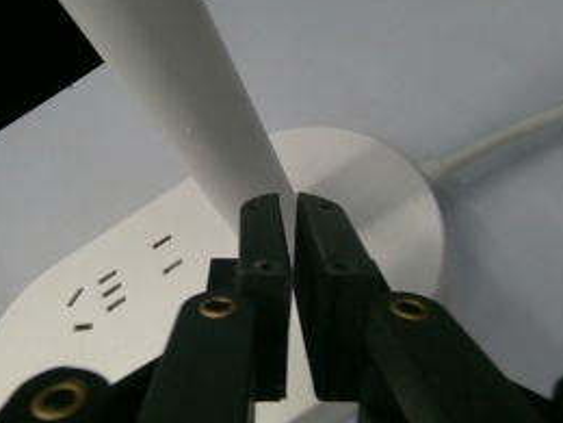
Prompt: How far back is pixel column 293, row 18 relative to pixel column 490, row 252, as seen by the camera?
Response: 108 millimetres

